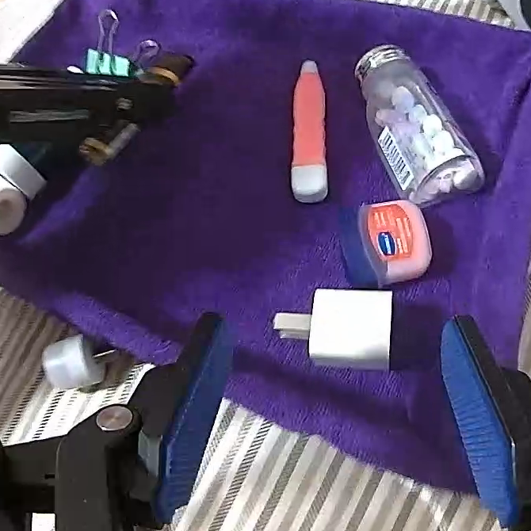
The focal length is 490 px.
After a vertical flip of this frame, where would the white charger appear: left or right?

right

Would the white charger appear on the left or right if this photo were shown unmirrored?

right

